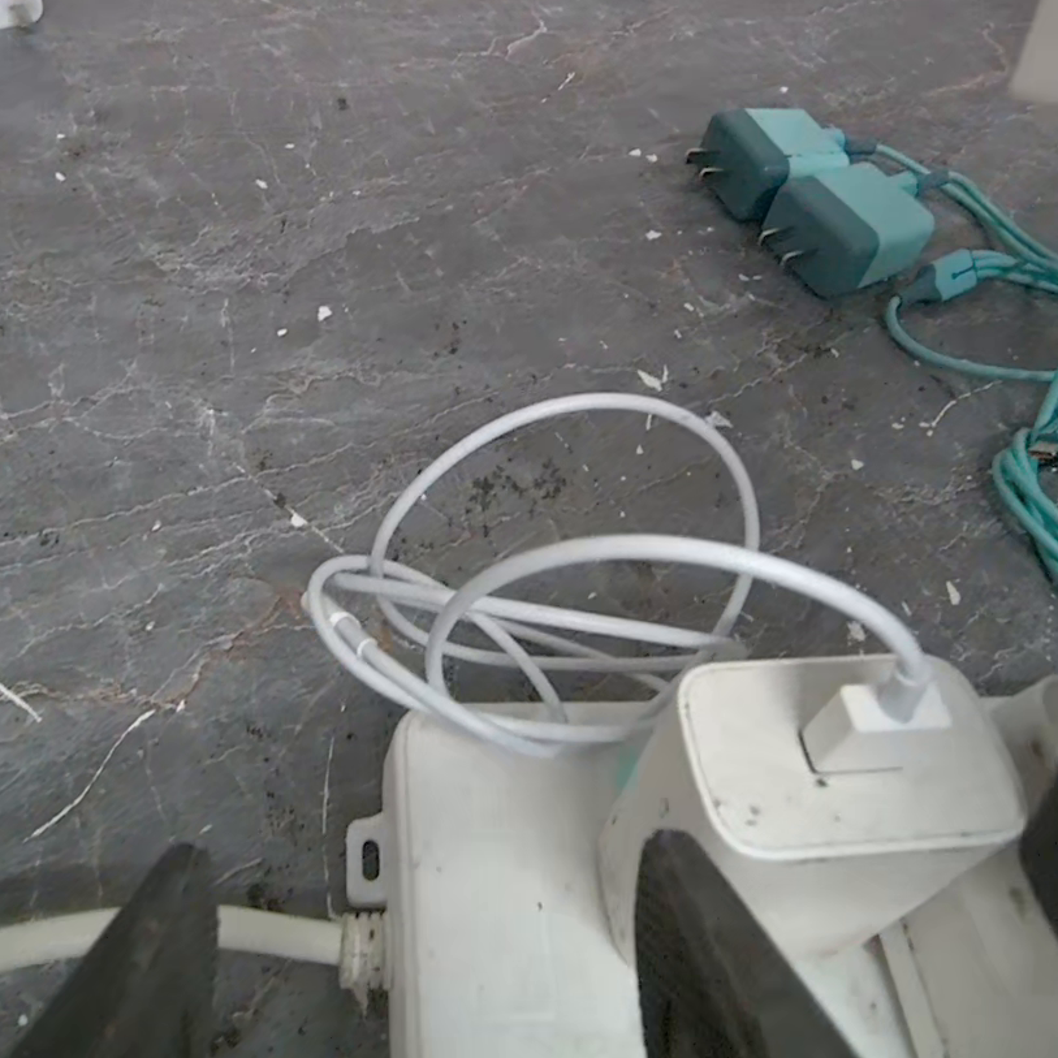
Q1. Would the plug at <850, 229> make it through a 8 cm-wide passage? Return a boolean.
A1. True

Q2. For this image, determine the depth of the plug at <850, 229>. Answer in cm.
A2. 31.8 cm.

